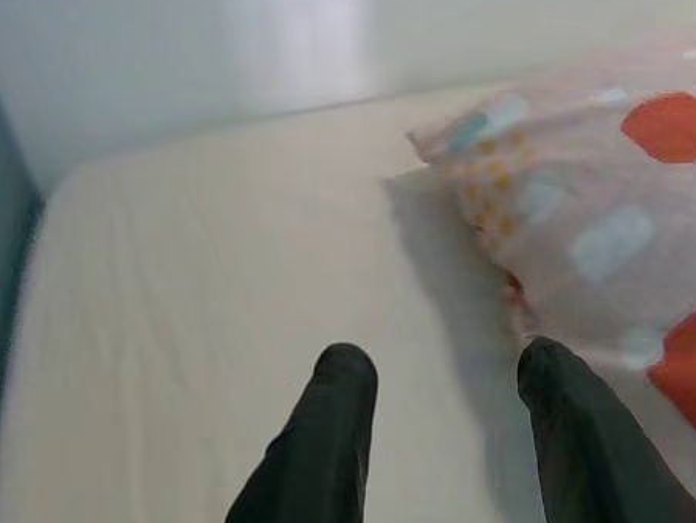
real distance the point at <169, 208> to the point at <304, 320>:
22.0 centimeters
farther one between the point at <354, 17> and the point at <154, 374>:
the point at <354, 17>
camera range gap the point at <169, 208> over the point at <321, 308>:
13.8 centimeters
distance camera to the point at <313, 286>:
49.7 centimeters
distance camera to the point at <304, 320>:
46.6 centimeters
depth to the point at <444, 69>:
79.3 centimeters
